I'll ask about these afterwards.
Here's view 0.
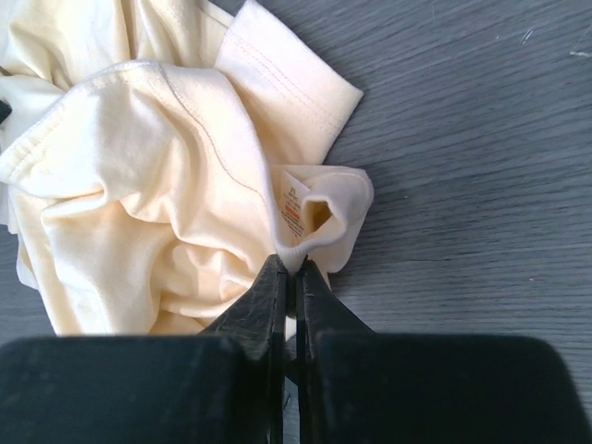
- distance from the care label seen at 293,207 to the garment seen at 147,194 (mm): 76
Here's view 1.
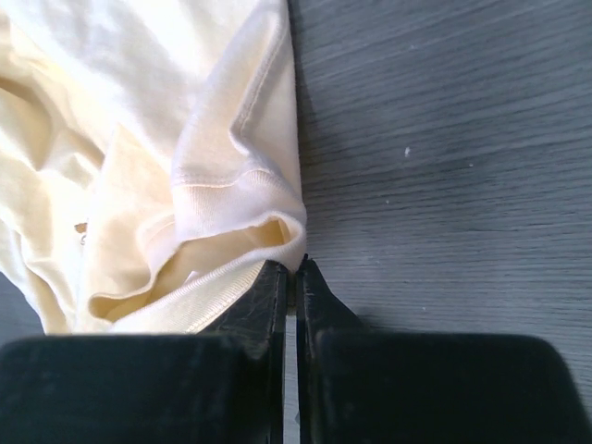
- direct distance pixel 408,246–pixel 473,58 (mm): 82
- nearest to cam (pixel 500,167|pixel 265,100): pixel 500,167
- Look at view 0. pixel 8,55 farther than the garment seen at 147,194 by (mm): 104
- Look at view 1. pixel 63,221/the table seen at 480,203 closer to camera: table seen at 480,203
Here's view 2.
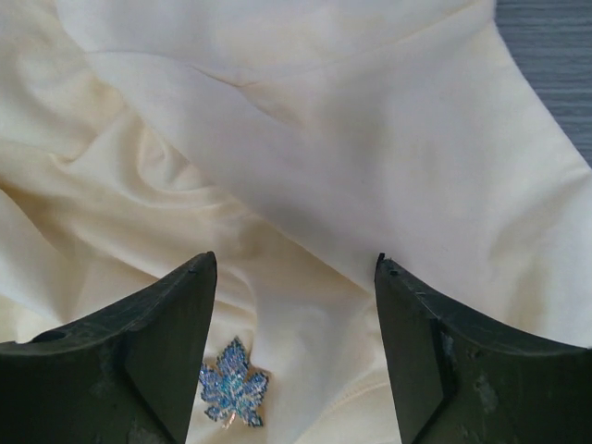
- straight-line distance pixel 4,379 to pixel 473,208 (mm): 173
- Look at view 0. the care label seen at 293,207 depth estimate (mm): 161
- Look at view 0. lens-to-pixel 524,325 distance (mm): 147
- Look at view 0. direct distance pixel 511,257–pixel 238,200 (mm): 115
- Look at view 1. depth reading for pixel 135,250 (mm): 211
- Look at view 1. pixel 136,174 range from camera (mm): 204
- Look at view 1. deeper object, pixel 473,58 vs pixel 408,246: pixel 408,246
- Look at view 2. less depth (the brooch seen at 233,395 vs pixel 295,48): pixel 295,48
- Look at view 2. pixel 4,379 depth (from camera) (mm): 48
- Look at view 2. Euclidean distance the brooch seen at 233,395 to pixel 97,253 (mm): 96
